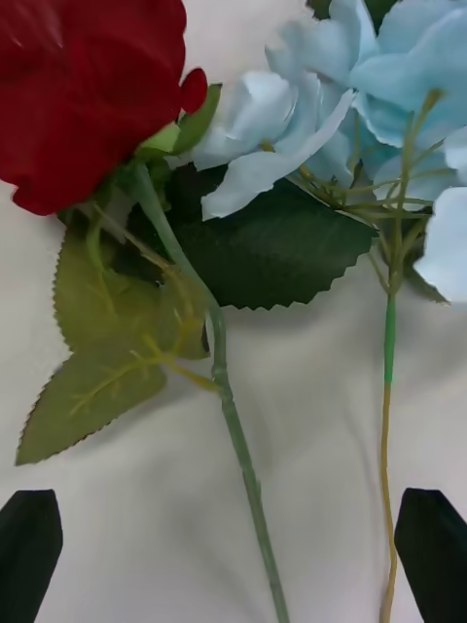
Operator: Range to the spot at pixel (x=426, y=458) in cm? No need to be exact.
Robot: 22 centimeters
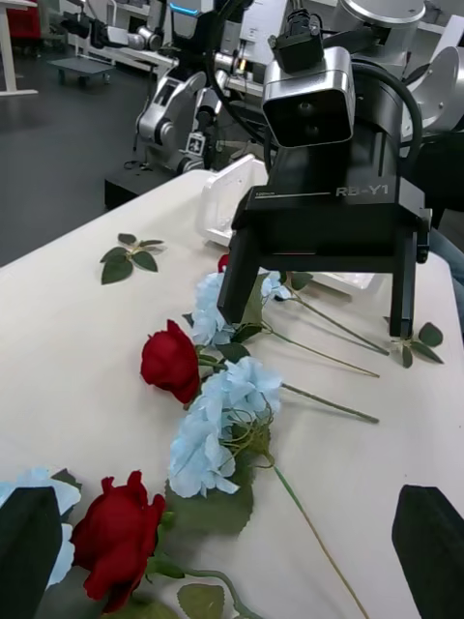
Operator: Range to the spot at pixel (x=350, y=209) in cm? No need to be exact.
Robot: 23 centimeters
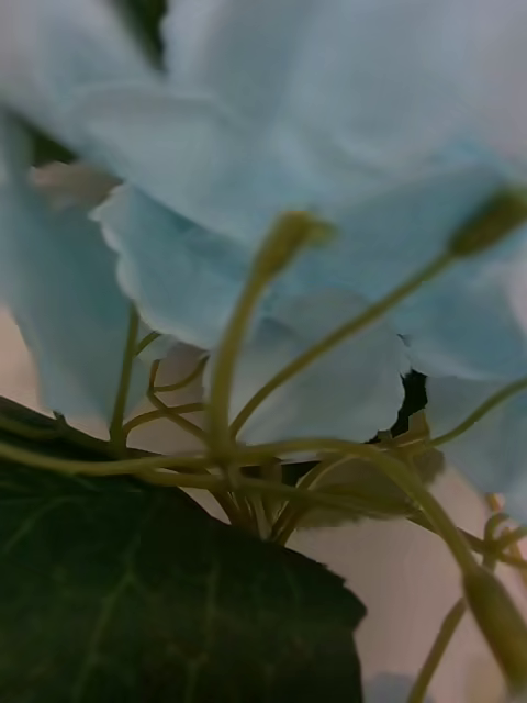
Operator: Range to the spot at pixel (x=379, y=628) in cm? No need to be exact.
Robot: 15 centimeters
